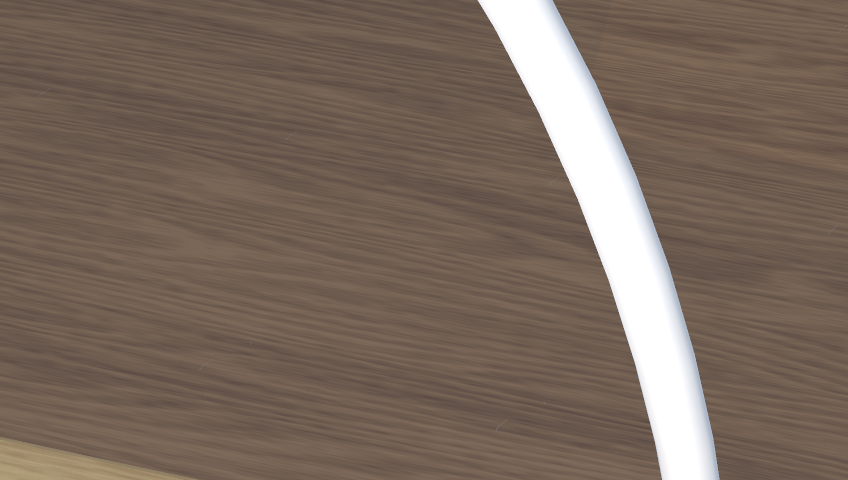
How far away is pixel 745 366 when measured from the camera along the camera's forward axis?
1458 mm

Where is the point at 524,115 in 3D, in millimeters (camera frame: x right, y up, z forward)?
(138, 171, 1680)

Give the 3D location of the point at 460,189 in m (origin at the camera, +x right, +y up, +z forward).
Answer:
(0.048, 0.067, 1.610)

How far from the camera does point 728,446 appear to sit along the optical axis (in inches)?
55.11

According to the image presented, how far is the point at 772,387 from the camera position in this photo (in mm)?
1441

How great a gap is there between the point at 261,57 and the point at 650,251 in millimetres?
1604

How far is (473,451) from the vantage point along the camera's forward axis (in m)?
1.400

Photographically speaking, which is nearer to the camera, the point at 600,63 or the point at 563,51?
the point at 563,51

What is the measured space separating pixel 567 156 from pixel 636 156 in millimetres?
1482

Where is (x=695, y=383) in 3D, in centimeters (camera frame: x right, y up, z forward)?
(4.4, -2.3, 19.7)

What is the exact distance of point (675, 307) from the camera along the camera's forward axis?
191 millimetres

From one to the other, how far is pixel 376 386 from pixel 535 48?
1287 mm

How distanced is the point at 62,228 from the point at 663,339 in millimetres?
1481

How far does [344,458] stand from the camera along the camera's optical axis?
4.584 ft

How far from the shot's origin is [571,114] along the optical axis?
180 millimetres

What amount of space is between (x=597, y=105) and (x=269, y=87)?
1.564 metres

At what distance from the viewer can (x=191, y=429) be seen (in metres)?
1.420

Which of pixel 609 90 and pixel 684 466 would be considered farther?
pixel 609 90

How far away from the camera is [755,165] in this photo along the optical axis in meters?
1.627

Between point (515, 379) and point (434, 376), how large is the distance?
0.096 m

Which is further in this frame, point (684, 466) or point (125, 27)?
point (125, 27)

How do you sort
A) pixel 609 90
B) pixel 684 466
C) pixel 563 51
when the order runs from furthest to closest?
pixel 609 90 > pixel 684 466 > pixel 563 51

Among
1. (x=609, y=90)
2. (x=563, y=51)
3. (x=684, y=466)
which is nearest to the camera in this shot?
(x=563, y=51)
